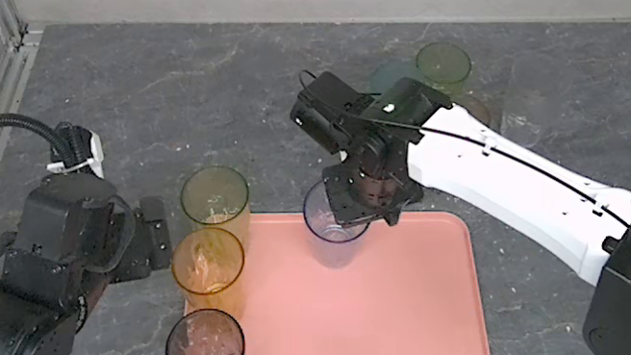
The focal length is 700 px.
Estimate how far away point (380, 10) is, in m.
1.26
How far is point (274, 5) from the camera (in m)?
1.25
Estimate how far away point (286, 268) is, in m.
0.94
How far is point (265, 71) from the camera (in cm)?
117.2
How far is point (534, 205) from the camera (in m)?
0.54
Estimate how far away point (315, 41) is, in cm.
121.5
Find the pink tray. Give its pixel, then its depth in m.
(275, 334), 0.939 m
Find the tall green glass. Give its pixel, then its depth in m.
(208, 190), 0.863 m
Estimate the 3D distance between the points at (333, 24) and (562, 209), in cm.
76.0
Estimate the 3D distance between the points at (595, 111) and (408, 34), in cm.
33.3
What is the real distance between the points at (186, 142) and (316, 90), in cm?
44.1
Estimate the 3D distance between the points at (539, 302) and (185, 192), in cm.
48.1
